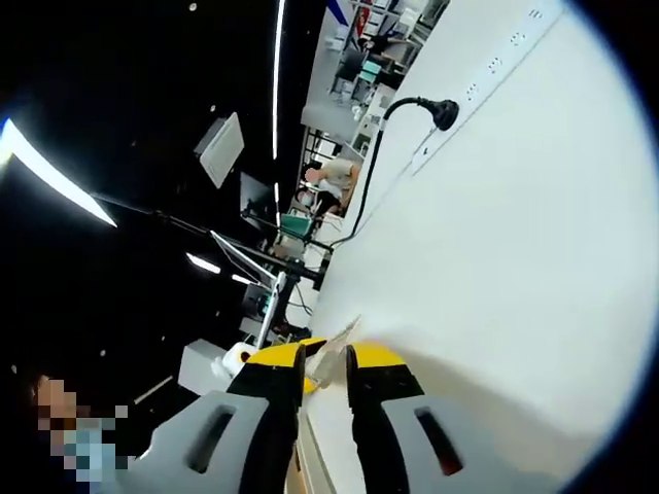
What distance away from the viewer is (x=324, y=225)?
202.8 cm

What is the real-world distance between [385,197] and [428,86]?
0.228 meters

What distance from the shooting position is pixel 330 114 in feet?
15.796

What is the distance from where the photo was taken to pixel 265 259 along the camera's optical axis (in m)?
0.697

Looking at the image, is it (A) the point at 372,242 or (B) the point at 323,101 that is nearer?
(A) the point at 372,242

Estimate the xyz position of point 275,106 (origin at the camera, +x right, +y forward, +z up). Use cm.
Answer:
(-104.1, 363.3, 281.7)

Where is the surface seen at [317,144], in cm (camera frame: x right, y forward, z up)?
(-26.3, 553.2, 280.6)

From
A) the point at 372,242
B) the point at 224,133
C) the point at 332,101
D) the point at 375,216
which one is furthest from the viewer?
the point at 332,101

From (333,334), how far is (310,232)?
1.548 metres

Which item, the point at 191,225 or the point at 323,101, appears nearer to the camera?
the point at 191,225

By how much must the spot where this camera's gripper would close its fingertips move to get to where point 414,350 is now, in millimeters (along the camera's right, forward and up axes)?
(45, -7, -12)

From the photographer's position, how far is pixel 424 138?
240 millimetres

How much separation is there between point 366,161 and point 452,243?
28.01 inches

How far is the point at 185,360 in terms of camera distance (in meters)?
3.293

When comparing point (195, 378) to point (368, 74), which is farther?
point (195, 378)

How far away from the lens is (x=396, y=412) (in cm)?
5.3

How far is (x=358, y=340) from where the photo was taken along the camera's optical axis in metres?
0.217

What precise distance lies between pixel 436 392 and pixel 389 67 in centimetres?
418.1

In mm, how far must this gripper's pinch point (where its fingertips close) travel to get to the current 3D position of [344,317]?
179

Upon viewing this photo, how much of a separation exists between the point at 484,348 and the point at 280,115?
5652 millimetres

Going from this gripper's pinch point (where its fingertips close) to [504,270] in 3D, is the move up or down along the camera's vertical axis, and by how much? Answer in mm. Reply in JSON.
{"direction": "up", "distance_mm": 44}

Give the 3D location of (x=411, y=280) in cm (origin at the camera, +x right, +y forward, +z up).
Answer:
(6.8, 16.6, -2.8)

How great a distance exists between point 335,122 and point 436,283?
19.030ft

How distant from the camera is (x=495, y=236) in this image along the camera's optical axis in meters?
0.089

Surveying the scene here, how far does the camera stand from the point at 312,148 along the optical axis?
5603mm

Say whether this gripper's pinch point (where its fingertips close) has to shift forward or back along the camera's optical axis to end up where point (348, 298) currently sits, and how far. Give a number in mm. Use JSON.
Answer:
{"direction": "forward", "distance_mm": 193}

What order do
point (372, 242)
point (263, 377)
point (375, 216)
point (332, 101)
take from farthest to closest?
point (332, 101) > point (375, 216) > point (372, 242) > point (263, 377)
